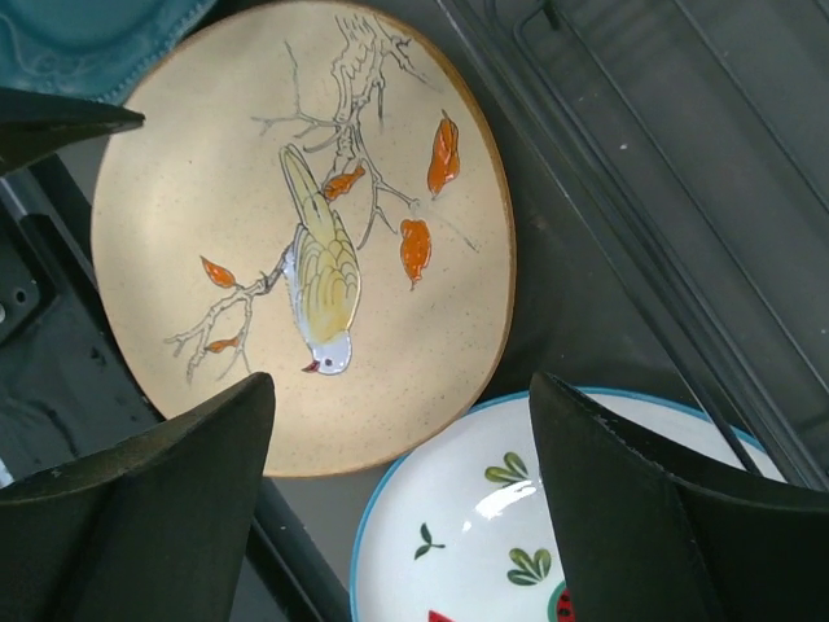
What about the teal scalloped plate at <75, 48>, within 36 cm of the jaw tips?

Yes

